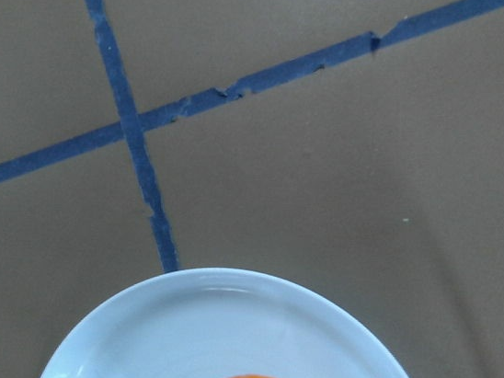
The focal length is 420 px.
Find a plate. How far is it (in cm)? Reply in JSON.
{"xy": [179, 332], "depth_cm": 21.1}
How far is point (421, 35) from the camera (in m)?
0.20
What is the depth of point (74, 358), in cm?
21.2
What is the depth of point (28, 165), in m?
0.23
